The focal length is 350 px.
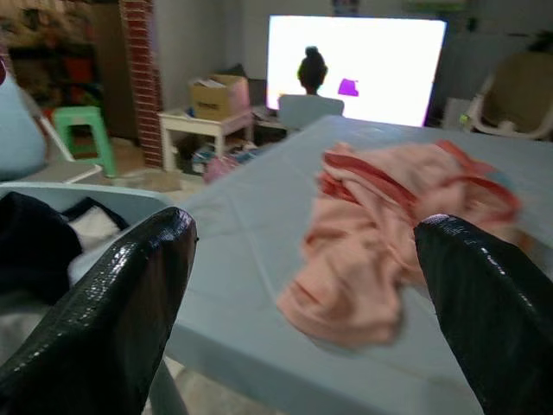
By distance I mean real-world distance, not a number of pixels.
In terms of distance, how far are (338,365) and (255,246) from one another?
0.131 m

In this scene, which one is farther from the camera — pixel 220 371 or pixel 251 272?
pixel 251 272

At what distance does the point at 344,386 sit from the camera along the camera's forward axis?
0.189 meters

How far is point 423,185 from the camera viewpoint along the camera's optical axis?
1.028ft

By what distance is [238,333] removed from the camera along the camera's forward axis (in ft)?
0.710

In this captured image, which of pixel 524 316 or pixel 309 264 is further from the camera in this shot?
pixel 309 264

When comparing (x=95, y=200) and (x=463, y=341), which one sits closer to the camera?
(x=463, y=341)

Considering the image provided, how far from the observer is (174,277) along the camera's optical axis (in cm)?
8.7

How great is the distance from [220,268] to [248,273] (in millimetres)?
23

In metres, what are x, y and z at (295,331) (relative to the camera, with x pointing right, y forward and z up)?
(0.011, 0.220, -0.081)

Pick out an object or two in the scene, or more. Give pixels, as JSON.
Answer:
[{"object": "lit screen", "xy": [354, 65]}]

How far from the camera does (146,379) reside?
0.072 m

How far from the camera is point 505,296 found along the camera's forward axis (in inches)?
2.57

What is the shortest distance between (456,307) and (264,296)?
0.178 meters

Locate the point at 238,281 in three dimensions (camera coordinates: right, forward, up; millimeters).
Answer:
(-29, 261, -58)

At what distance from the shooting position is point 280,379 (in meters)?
0.195

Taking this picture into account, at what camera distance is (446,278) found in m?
0.087

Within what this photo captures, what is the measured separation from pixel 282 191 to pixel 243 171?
0.270 feet
